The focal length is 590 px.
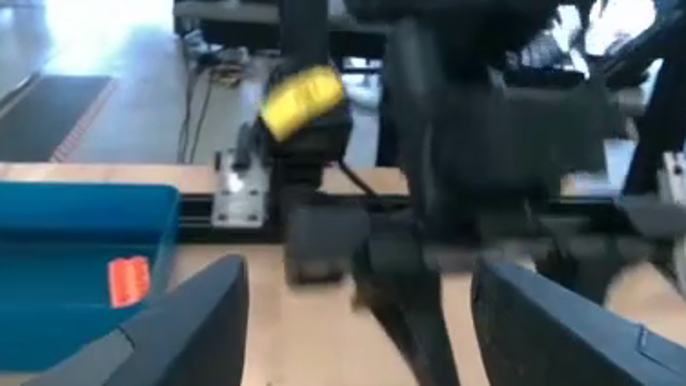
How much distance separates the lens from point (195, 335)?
0.245ft

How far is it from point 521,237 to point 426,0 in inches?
4.57

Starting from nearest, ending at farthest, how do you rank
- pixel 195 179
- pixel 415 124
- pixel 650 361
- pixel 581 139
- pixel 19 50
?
pixel 650 361
pixel 581 139
pixel 415 124
pixel 195 179
pixel 19 50

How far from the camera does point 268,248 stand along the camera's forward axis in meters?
0.583

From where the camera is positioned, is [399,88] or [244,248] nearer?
[399,88]

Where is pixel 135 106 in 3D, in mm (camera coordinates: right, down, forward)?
(-1165, -484, 3224)

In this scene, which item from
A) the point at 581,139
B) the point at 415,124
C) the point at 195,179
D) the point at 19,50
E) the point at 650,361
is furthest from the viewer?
the point at 19,50

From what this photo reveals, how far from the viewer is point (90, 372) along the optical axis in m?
0.064

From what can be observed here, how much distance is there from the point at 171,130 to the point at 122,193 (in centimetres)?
254.4

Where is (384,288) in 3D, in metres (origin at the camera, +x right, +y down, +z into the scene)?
(0.017, 0.040, 0.253)

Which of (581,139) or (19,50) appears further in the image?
(19,50)

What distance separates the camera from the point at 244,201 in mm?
613

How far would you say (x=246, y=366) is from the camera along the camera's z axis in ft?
1.444

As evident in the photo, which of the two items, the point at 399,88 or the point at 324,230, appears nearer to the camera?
the point at 324,230

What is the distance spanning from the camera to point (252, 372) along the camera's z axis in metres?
0.435

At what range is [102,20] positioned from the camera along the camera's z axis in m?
4.854

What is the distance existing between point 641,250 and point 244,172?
466mm

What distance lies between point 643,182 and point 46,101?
3315 millimetres

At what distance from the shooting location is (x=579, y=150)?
23.3 centimetres

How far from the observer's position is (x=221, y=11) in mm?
917

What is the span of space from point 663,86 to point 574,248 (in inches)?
15.18

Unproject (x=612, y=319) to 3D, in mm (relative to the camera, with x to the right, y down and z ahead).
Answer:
(35, 17, 80)

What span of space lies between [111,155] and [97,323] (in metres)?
2.464
